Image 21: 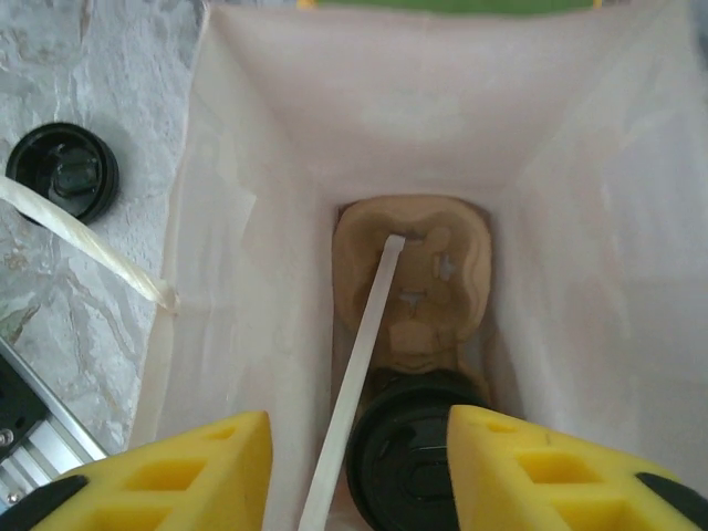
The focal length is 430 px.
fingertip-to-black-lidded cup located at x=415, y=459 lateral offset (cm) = right: 2.9
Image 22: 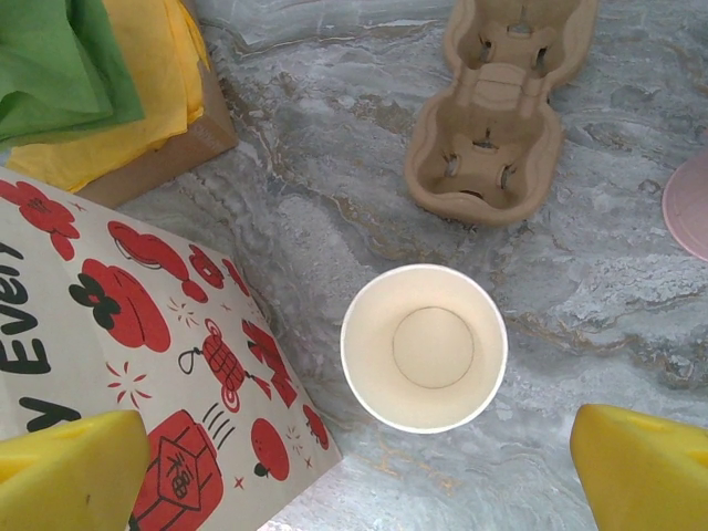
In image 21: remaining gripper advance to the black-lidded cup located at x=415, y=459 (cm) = 8.5
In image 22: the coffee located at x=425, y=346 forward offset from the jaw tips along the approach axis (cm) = 20.1
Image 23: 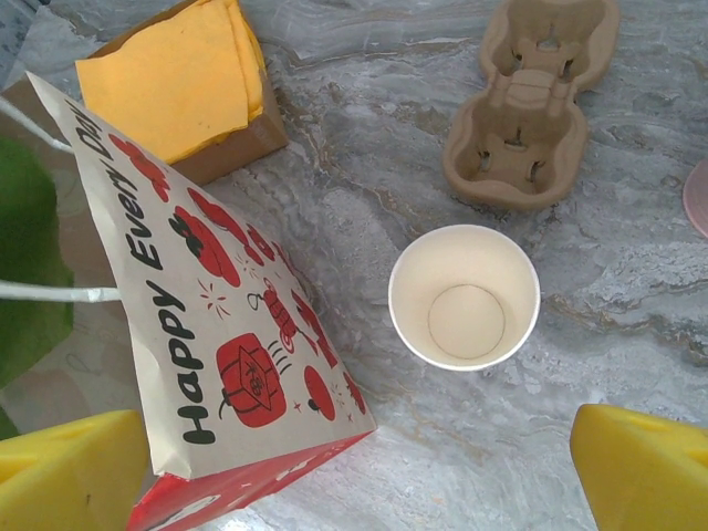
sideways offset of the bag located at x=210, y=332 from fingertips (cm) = left: 6.5
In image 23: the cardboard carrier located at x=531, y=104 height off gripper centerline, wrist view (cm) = up: 4.1
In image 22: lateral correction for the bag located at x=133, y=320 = left
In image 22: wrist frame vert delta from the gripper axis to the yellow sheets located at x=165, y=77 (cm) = up: 6.0
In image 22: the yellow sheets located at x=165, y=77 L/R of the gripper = left
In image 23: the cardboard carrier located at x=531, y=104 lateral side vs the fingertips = right
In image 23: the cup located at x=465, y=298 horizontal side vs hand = right
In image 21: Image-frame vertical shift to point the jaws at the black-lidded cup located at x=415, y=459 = down
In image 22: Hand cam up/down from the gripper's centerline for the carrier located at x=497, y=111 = up
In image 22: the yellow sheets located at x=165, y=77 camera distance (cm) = 39.4
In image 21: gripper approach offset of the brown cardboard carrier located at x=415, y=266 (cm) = 23.0
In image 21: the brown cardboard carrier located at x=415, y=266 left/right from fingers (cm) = right: 4.6
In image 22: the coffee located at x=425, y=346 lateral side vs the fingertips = right
